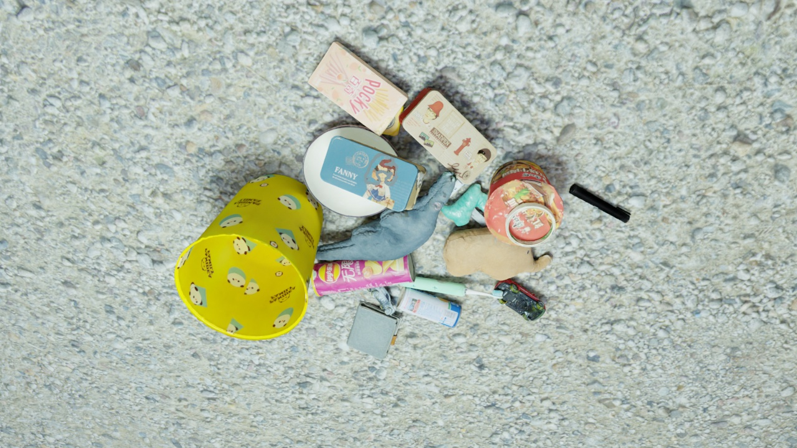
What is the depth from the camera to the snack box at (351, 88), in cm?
98.5
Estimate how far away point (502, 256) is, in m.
1.10
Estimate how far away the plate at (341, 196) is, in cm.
108.3
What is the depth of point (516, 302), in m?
1.19
